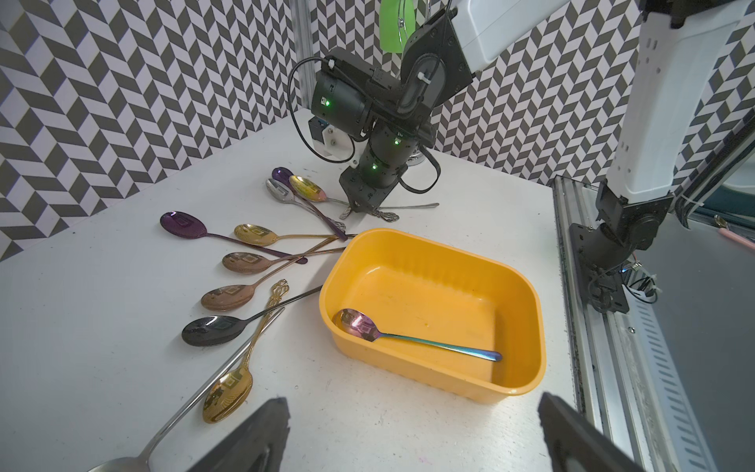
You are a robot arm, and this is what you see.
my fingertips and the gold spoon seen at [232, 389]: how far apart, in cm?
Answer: About 23.5 cm
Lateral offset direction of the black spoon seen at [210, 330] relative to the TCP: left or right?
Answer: Left
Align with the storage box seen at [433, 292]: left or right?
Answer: Right
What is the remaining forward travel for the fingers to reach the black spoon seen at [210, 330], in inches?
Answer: About 6.0 in
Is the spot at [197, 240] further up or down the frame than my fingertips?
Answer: Up
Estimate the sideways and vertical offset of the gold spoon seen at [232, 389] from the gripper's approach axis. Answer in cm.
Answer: 15.8 cm to the left / 13.6 cm down
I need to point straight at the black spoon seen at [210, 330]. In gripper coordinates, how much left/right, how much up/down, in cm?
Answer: 19.8 cm to the left / 10.9 cm down
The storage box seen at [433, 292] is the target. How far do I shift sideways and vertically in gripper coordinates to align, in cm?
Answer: 5.3 cm to the right / 13.3 cm down
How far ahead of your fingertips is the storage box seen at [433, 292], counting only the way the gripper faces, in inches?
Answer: About 9.9 in
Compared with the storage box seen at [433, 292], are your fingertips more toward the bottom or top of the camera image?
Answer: Bottom
